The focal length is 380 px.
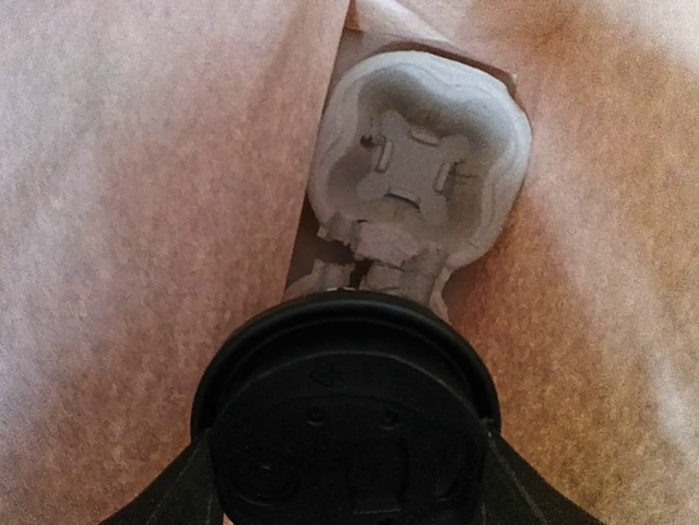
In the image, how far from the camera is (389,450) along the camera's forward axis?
0.240ft

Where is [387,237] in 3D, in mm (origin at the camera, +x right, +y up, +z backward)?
(23, 11, -186)

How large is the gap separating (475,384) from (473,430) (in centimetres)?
1.6

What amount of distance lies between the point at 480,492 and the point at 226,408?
6.0 centimetres

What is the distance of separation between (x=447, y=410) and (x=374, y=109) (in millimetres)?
149

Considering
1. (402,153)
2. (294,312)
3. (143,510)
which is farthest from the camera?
(402,153)

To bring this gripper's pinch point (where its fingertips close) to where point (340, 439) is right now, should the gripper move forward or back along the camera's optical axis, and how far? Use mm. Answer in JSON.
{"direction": "back", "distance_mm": 20}

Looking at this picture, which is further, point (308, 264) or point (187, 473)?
point (308, 264)

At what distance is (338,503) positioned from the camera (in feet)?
0.24

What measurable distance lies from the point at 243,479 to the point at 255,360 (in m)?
0.03

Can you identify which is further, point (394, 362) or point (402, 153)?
point (402, 153)

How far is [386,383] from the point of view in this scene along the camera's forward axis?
73mm

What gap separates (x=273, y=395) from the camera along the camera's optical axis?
0.07m

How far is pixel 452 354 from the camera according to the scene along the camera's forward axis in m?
0.09

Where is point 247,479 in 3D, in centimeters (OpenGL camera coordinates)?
(-2.1, -5.1, -7.5)

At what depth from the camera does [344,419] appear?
0.241 feet

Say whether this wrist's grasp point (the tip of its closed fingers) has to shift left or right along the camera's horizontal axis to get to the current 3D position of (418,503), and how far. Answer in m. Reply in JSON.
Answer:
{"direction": "right", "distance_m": 0.017}

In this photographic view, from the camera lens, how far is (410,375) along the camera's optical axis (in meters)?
0.07

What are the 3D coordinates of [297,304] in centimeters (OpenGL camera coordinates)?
(-1.0, -1.0, -8.4)

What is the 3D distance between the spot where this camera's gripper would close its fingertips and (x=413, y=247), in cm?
11.5

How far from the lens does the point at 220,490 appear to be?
75 millimetres

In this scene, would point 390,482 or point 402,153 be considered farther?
point 402,153

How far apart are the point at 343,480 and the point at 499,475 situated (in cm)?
3.4

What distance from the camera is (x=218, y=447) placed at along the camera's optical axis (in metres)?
0.07

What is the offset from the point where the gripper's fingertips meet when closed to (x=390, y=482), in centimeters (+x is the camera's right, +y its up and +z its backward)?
(1.0, 0.2, 2.0)

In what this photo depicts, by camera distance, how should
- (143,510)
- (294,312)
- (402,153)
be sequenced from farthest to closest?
(402,153) > (294,312) > (143,510)
